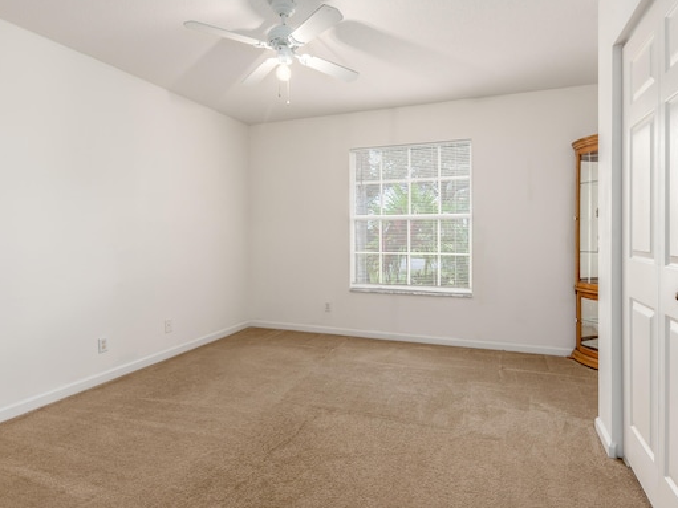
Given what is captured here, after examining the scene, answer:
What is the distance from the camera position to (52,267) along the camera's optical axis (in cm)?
287

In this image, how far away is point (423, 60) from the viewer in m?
3.12

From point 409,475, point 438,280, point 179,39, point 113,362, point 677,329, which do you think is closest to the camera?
point 677,329

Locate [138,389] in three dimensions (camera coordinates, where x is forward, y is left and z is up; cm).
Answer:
(308, 156, -105)

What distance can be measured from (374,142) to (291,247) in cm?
161

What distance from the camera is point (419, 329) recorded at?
4.31m

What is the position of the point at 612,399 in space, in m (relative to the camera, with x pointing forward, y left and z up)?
(2.04, -1.44, -0.77)

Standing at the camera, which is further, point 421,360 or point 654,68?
point 421,360

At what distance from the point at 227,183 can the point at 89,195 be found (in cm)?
173

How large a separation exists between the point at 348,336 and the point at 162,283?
2097 mm

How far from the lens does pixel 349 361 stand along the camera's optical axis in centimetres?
370

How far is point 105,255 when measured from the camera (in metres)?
3.27

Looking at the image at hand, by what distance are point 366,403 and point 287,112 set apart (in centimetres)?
329

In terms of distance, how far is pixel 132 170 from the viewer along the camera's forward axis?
3.48 m

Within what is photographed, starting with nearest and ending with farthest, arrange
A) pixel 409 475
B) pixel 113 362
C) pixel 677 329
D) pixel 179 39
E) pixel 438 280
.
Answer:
pixel 677 329, pixel 409 475, pixel 179 39, pixel 113 362, pixel 438 280

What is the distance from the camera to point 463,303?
4129 millimetres

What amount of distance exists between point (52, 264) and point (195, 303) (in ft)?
5.02

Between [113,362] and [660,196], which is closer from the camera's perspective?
[660,196]

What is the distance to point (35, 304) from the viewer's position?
2.77 m

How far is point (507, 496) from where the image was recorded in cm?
175

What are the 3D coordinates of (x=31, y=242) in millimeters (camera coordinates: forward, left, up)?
(2736, 2122, 83)

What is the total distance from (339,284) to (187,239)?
175 centimetres
